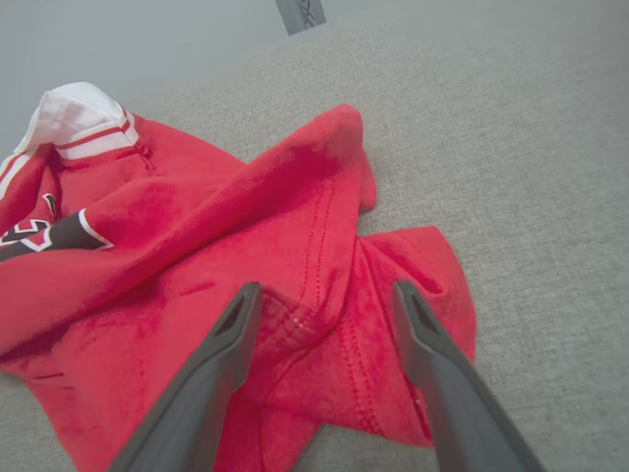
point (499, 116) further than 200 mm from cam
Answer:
No.
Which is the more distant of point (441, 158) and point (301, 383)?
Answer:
point (441, 158)
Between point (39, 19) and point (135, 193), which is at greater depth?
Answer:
point (39, 19)
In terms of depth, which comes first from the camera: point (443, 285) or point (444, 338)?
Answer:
point (444, 338)
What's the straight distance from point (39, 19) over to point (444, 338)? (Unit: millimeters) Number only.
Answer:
773
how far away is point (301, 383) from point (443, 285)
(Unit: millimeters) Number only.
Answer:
60
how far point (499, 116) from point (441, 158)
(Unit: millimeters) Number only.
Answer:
38
